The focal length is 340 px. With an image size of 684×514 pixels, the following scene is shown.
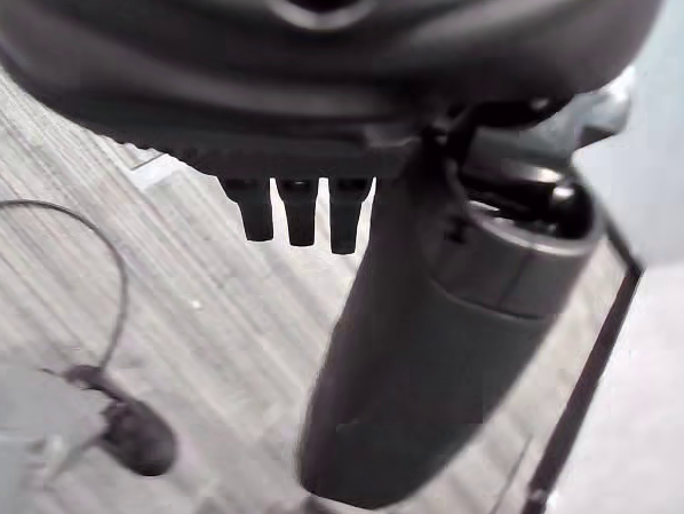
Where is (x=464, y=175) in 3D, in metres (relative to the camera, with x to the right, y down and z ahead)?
(0.027, -0.018, 0.078)

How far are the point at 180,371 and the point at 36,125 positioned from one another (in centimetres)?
45.0

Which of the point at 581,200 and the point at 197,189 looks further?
the point at 197,189

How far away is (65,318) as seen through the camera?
50.6 centimetres

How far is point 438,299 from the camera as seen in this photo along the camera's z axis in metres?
0.09

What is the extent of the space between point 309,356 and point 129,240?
14.70 inches

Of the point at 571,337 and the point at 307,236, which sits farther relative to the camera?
the point at 571,337

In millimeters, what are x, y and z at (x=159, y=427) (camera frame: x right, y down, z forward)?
(-288, 270, 529)

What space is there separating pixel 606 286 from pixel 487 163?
1.34 meters

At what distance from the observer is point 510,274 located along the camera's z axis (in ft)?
0.27

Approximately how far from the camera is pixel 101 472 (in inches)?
19.35

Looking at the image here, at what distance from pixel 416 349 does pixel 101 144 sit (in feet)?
2.19

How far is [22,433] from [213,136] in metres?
0.23

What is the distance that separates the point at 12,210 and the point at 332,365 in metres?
0.62

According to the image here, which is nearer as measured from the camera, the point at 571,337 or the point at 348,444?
the point at 348,444

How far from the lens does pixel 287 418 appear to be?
0.62m

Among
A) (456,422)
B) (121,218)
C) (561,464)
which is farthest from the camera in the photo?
(561,464)

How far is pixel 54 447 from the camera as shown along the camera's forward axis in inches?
8.12

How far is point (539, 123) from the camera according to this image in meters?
0.07

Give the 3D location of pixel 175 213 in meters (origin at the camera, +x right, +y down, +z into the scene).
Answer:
(-0.291, -0.075, 0.601)

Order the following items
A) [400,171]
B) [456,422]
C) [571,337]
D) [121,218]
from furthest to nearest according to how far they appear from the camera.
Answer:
[571,337]
[121,218]
[456,422]
[400,171]

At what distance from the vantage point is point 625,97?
0.288 ft

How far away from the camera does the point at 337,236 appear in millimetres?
159
